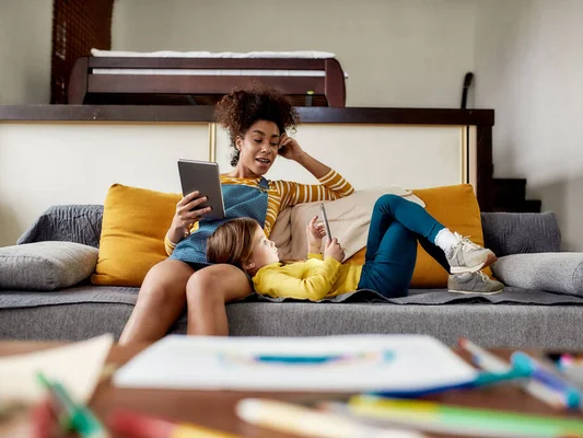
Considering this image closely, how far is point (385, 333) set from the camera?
4.61ft

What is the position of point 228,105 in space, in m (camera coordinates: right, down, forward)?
(-0.26, -0.46, 2.23)

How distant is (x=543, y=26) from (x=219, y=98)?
2.18 meters

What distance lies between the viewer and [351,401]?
41 centimetres

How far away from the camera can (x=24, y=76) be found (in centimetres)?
351

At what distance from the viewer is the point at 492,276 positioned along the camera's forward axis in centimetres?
199

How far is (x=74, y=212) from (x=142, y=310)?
95 centimetres

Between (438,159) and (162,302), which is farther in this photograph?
(438,159)

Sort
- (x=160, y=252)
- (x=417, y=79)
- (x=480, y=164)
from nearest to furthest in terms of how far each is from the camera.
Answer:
1. (x=160, y=252)
2. (x=480, y=164)
3. (x=417, y=79)

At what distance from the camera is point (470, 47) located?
17.5 ft

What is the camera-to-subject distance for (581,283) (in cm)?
151

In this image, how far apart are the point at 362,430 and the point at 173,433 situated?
119 mm

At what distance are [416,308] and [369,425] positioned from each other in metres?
1.12

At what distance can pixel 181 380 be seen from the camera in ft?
1.50

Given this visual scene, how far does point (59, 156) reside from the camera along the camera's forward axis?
2659 millimetres

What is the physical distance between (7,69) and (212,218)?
2.22 meters

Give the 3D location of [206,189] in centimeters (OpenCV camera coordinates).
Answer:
(-26, -9, 171)

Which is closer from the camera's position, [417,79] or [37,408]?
[37,408]

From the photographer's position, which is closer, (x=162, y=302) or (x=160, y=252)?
(x=162, y=302)

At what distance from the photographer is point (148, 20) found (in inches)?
211

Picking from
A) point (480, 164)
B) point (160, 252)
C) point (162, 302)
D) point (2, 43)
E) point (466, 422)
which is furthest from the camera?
point (2, 43)

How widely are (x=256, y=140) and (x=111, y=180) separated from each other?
99 centimetres

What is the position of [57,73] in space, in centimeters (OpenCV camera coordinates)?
(-169, -105, 398)
